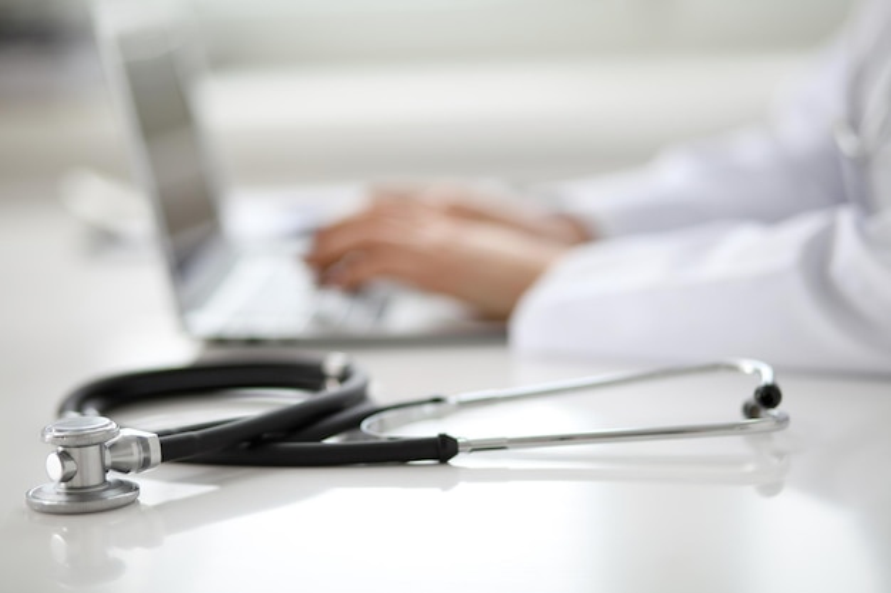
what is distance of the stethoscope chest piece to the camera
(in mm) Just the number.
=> 815
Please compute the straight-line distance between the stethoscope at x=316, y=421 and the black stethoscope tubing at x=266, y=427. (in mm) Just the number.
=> 42
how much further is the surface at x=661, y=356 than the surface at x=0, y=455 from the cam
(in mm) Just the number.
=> 158
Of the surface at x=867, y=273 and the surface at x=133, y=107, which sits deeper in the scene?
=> surface at x=133, y=107
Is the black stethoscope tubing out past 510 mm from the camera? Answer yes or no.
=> Yes.
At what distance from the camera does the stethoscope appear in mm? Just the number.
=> 890
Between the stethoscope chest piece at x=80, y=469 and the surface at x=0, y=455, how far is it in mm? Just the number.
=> 102
